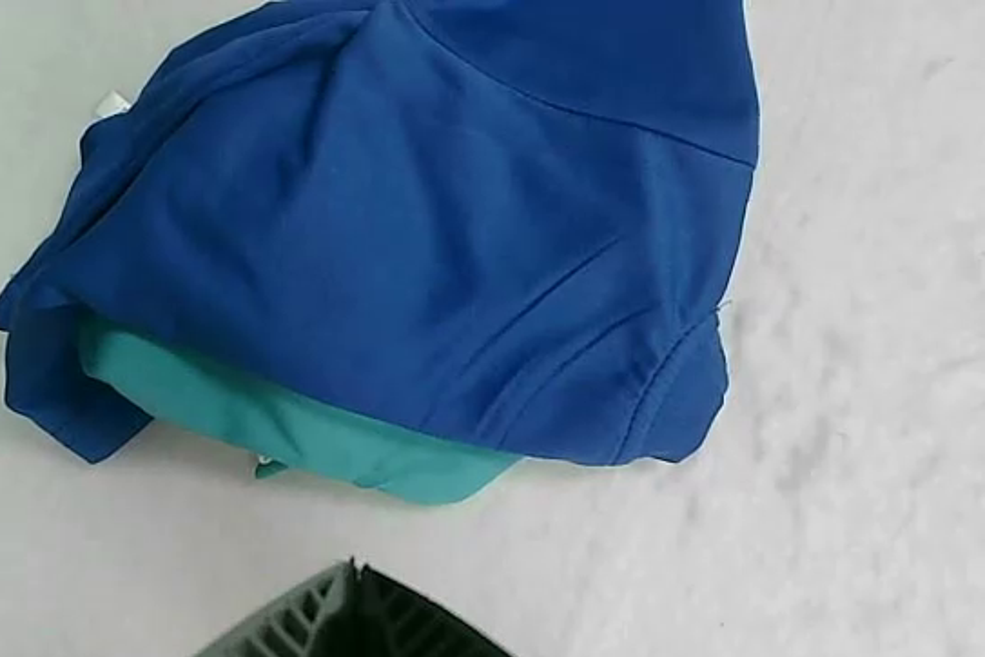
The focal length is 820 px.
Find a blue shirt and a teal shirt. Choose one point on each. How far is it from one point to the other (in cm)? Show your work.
Blue shirt: pixel (423, 218), depth: about 25.9 cm
Teal shirt: pixel (316, 438), depth: about 27.3 cm
Difference across the image: about 7.8 cm
Depth difference = 27.3 - 25.9 = 1.4 cm
Total distance = sqrt(difference across the image^2 + depth difference^2) = sqrt(7.8^2 + 1.4^2) = 7.9 cm
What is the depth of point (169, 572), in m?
0.32
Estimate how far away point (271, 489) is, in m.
0.31
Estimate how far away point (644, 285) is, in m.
0.26
